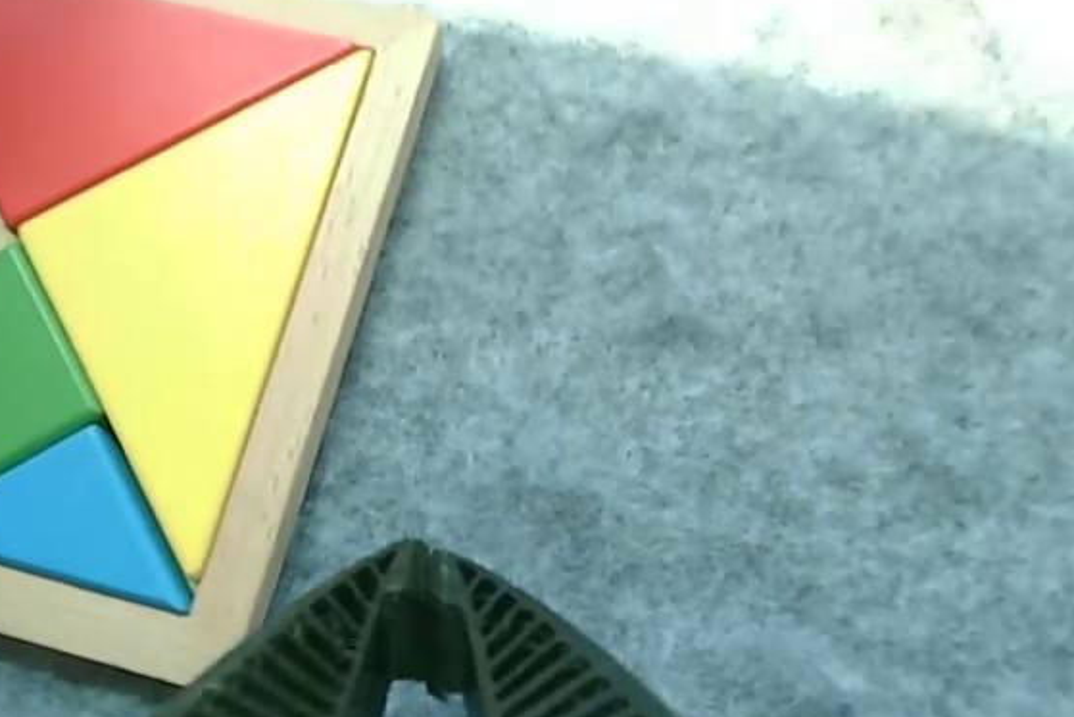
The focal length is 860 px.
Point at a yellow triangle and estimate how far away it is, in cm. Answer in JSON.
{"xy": [170, 264], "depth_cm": 14.0}
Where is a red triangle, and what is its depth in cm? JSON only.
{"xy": [68, 81], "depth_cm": 14.7}
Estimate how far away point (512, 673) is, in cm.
9.9
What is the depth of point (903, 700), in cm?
13.4
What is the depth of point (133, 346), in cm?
13.7
